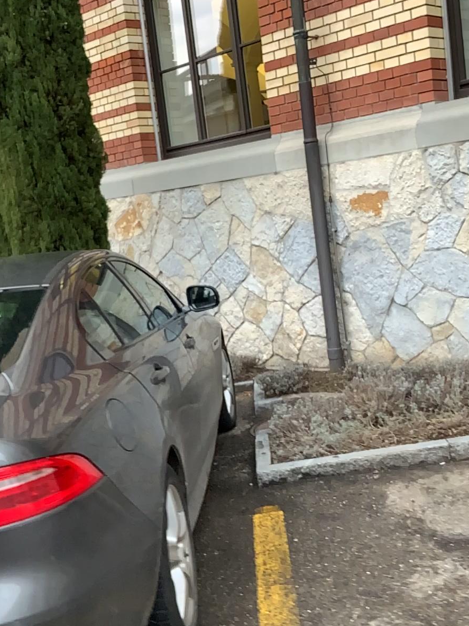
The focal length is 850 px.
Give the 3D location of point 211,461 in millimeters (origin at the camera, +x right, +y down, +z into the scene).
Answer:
(-129, 845, 4819)

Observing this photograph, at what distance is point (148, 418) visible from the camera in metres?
2.74

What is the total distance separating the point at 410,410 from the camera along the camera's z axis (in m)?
4.79

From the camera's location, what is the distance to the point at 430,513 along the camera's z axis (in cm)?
370

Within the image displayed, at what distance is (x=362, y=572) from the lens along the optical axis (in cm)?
323

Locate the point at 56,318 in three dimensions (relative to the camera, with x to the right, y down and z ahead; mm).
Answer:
(-594, 21, 2836)

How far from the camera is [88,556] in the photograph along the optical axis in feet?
7.31

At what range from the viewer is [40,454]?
237 centimetres

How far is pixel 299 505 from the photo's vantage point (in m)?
4.08

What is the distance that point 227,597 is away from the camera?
10.5 ft

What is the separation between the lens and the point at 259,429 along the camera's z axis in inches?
189
